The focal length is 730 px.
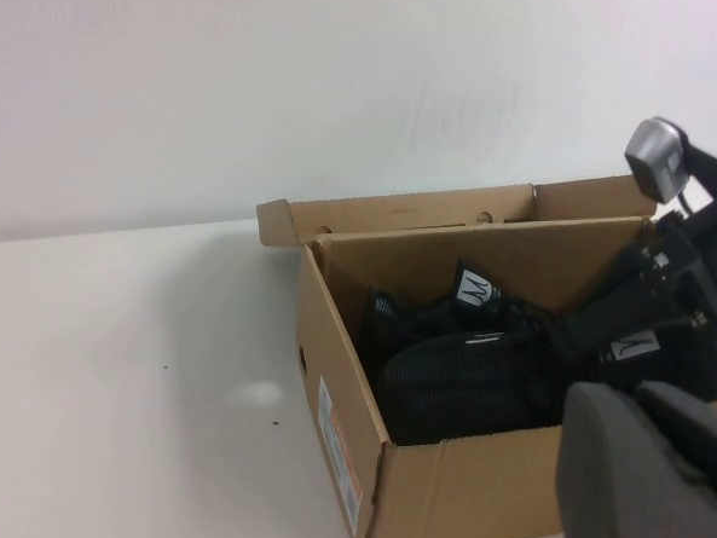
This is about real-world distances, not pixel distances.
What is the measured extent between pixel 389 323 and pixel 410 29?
34.0 centimetres

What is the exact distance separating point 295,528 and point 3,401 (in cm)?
24.8

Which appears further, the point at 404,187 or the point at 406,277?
the point at 404,187

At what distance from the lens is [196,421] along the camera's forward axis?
0.564 meters

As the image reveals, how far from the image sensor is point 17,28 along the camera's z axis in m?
0.608

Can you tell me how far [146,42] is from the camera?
0.652m

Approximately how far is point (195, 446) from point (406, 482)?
0.198 m

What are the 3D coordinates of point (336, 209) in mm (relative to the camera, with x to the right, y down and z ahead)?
(-22, -61, 756)

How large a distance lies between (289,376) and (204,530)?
0.516 feet

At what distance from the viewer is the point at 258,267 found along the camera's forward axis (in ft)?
2.404

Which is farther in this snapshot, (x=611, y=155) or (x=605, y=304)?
(x=611, y=155)

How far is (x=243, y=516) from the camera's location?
500mm

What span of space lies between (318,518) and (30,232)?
43.1 cm

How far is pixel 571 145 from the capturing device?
90.4cm

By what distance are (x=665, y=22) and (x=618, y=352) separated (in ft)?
1.591

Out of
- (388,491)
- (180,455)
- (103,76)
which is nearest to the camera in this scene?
(388,491)

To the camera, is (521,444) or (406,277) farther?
(406,277)

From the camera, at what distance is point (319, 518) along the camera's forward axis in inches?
19.92

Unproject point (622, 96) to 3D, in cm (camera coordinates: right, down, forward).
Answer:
(30.8, -20.2, 87.8)

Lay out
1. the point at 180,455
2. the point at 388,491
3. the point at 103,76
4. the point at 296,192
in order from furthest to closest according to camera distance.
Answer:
the point at 296,192, the point at 103,76, the point at 180,455, the point at 388,491

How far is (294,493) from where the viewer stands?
20.49 inches

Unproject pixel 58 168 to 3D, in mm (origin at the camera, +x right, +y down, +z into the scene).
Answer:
(-285, -95, 701)

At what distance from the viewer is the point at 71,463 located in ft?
1.704
